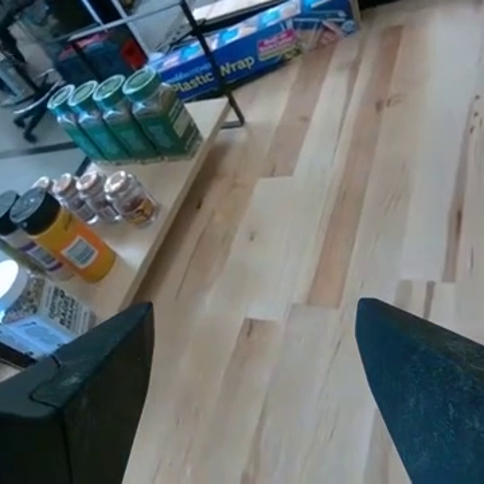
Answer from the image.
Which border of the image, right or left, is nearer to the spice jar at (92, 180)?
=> left
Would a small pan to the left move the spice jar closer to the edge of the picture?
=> no
